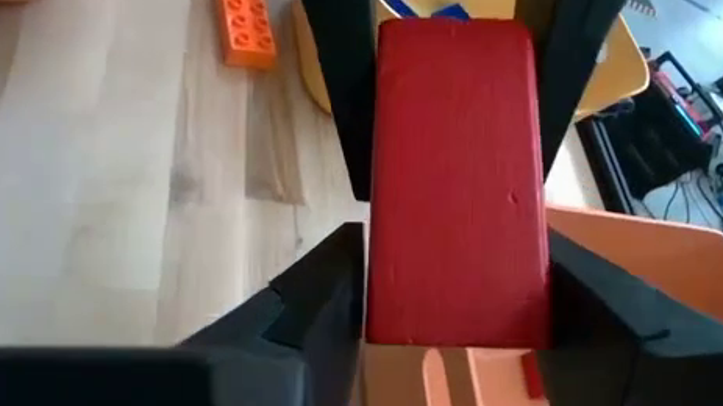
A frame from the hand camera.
> To look directly at the orange block located at 247,41, should a person facing the camera head-on turn right or left?
Right
> With a depth crop keeping only points closer than some threshold, which of the orange block located at 247,41 or the red block located at 459,231 could be kept while the other is removed?
The red block
> Suppose the orange block located at 247,41 slid a tiny bit left within the picture. Would its on-screen distance from the red block located at 459,231 grow?
Yes
